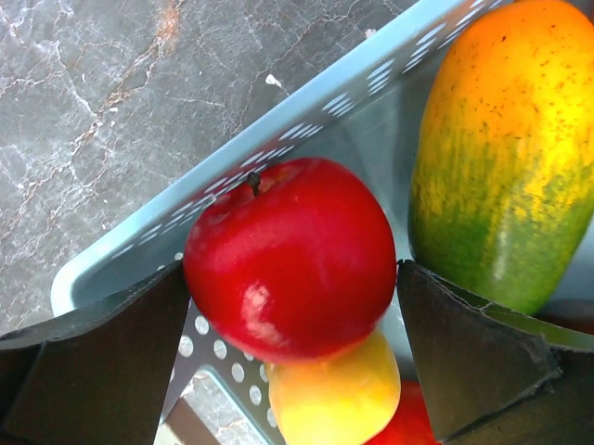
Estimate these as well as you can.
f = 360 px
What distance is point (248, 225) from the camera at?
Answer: 11.5 centimetres
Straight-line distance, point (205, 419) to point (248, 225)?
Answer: 18.3 centimetres
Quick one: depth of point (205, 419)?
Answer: 23.7 centimetres
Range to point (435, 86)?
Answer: 11.9 centimetres
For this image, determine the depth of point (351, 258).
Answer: 11.5 centimetres
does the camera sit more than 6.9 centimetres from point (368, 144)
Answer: Yes
